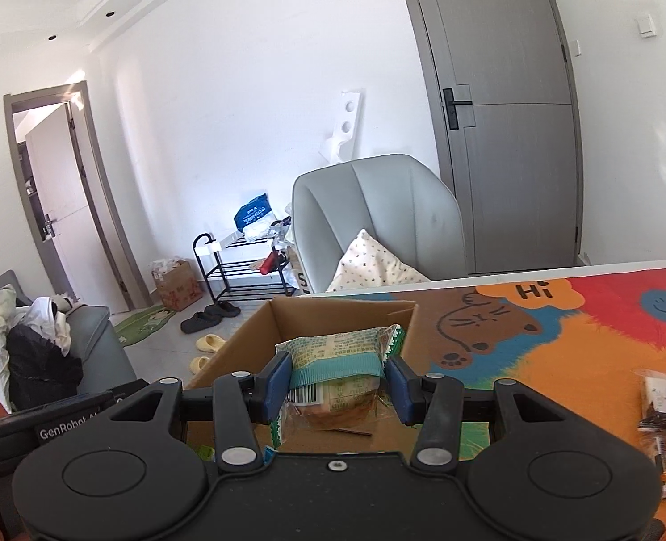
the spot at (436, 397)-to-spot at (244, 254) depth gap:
2.14 meters
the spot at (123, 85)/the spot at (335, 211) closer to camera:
the spot at (335, 211)
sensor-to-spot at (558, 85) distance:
1.31 meters
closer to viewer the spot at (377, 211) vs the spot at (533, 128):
the spot at (377, 211)
